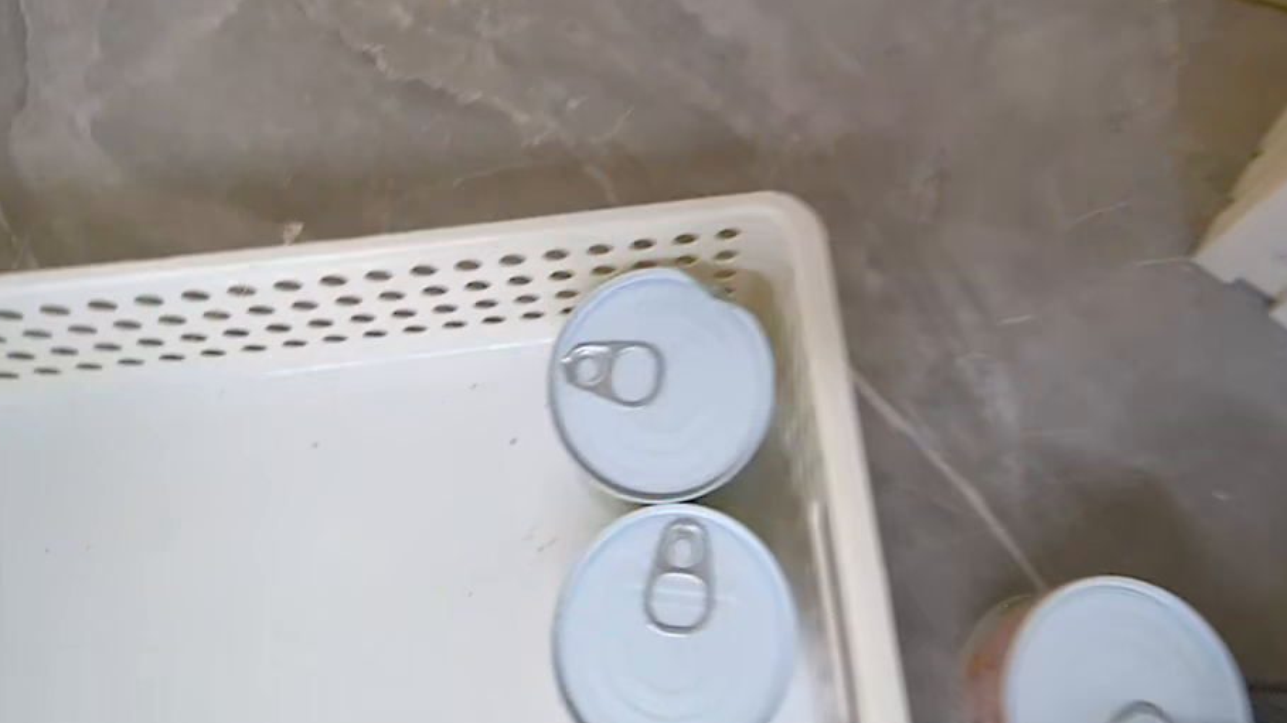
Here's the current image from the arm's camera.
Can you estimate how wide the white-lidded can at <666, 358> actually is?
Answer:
Roughly 7.3 cm
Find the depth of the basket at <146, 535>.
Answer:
Roughly 34.4 cm
